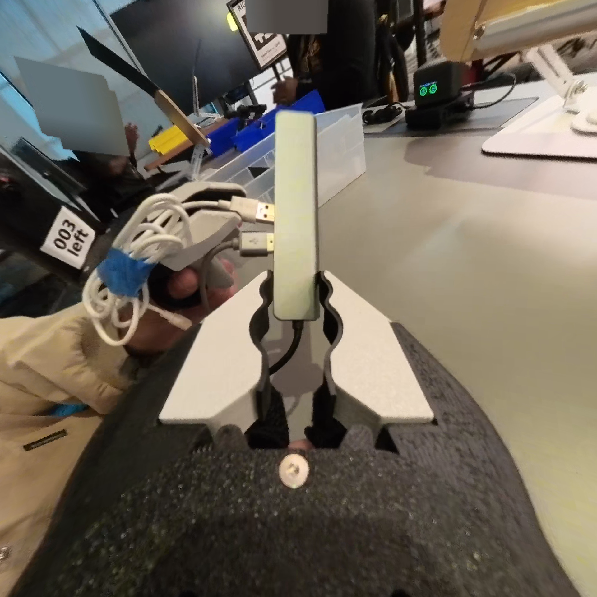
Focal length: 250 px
Estimate depth: point (x=461, y=170). Write numbers in words. Thirty-four centimetres
Please tell me the depth of point (x=171, y=62) as seen from the camera. Write numbers in words. Two hundred eighty centimetres
Identify the one closer to the camera: point (x=451, y=317) or point (x=437, y=61). Point (x=451, y=317)
